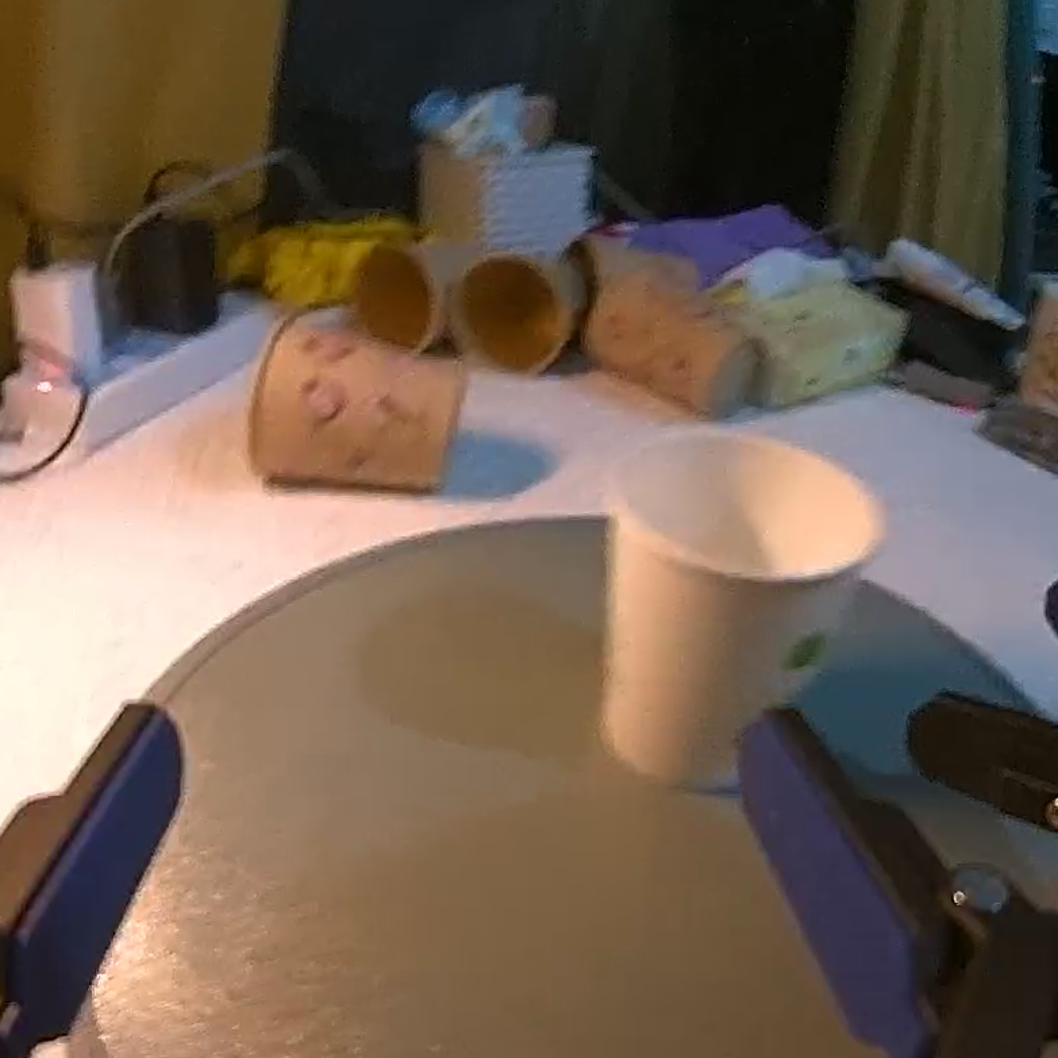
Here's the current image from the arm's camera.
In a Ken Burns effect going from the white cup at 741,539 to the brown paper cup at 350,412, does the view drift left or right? left
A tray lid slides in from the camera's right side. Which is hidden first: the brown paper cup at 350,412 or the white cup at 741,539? the white cup
